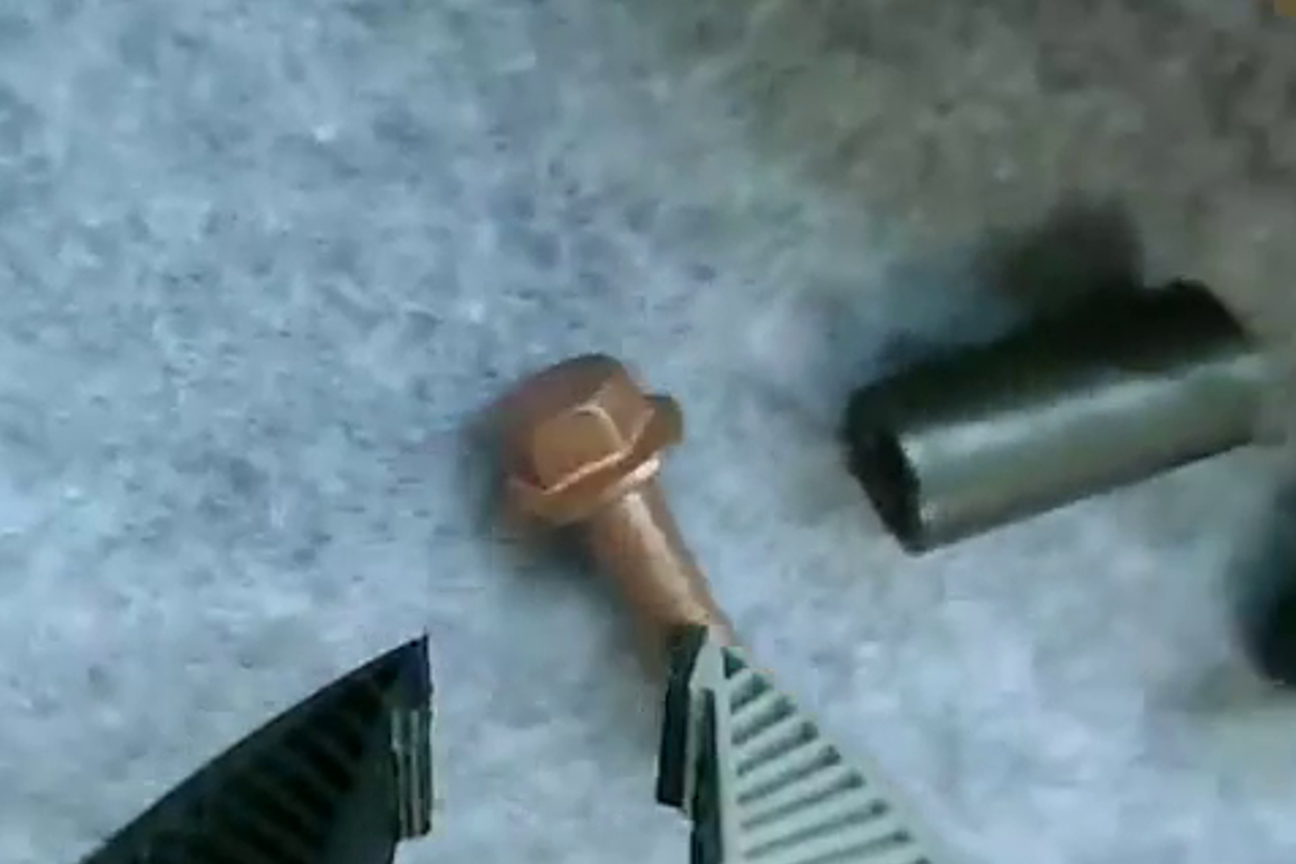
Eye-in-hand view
Question: How much is the width of the black sleeve? (in inches)
Answer: 0.7 inches

